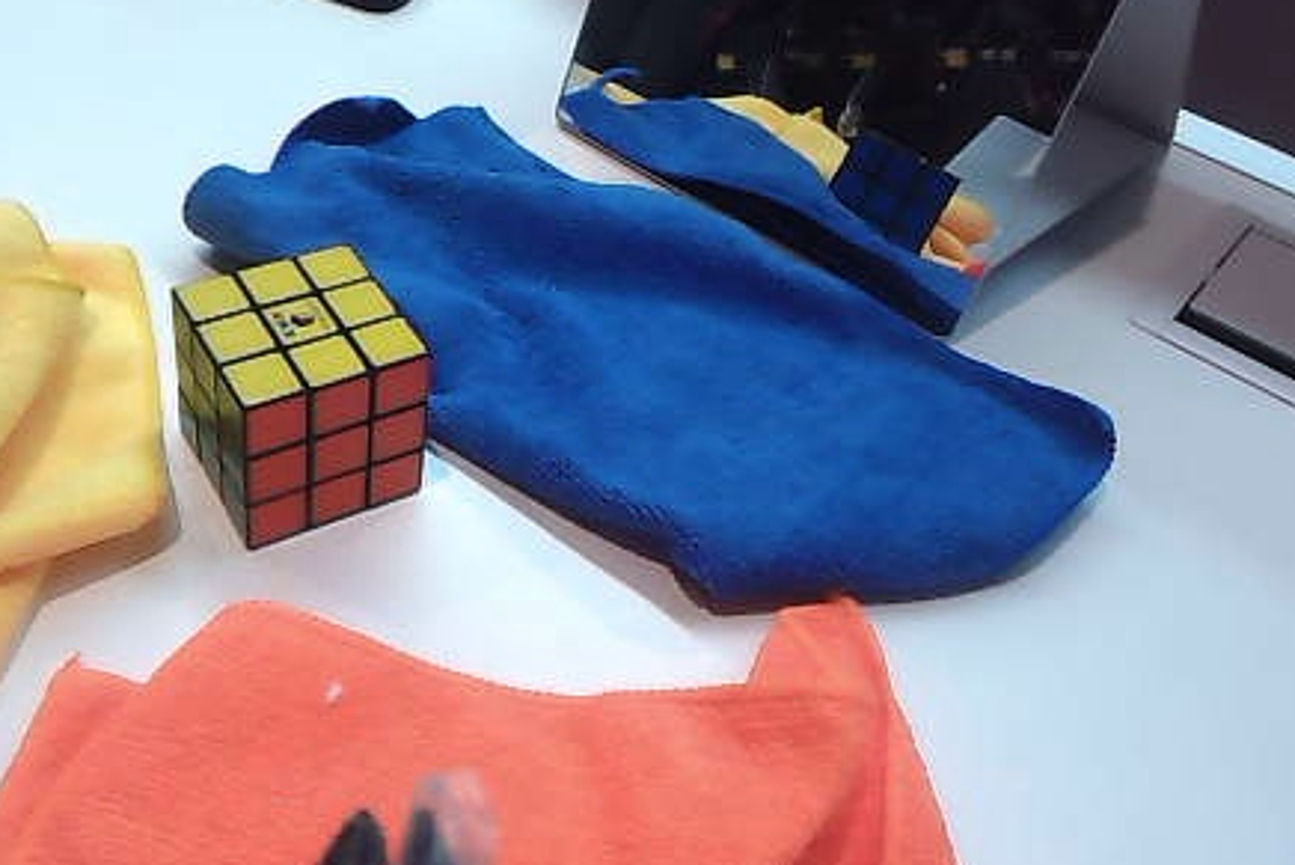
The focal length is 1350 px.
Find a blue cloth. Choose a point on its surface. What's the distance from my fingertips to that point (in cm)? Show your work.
Where the fingertips would meet: at (399, 837), depth ≈ 9.6 cm
Blue cloth: at (648, 367), depth ≈ 46.3 cm
Ahead = object depth - fingertip depth = 46.3 - 9.6 = 36.7 cm
Right of the fingertips ≈ 5.1 cm
Down from the fingertips ≈ -1.8 cm
Straight-line distance = √(ahead² + right² + down²) = √(36.7² + 5.1² + (-1.8)²) = 37.1 cm
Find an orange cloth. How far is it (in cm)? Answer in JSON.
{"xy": [723, 851], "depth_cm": 29.2}
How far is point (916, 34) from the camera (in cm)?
49.9
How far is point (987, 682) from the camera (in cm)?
38.4
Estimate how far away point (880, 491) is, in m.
0.42
